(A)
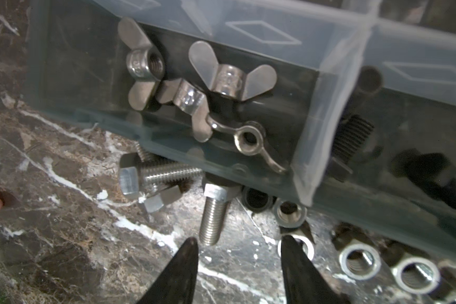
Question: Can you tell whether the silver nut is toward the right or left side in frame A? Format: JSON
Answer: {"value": "right"}

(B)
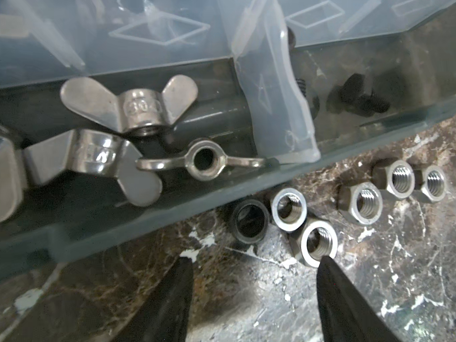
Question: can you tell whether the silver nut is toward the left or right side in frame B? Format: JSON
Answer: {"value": "right"}

